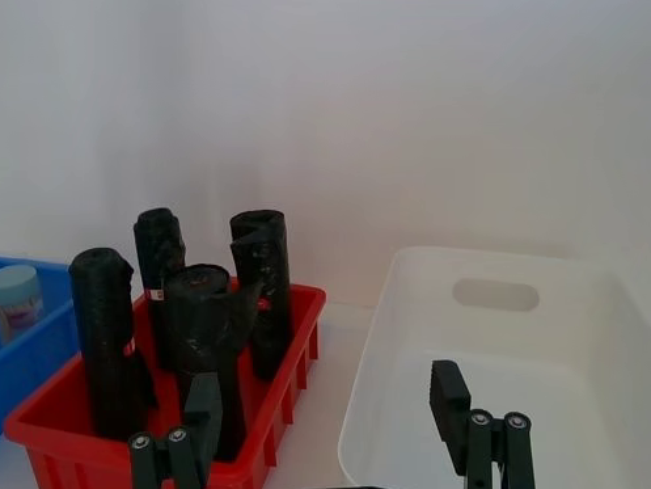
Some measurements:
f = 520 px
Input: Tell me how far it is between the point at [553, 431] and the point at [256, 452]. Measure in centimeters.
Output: 25.5 centimeters
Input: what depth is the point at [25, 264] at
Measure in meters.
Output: 0.554 meters
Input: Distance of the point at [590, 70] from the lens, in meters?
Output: 0.447 meters
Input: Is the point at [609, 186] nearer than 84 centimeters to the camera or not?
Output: yes
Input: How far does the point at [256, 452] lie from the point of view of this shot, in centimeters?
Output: 33.3 centimeters
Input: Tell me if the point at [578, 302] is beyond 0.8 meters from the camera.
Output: no
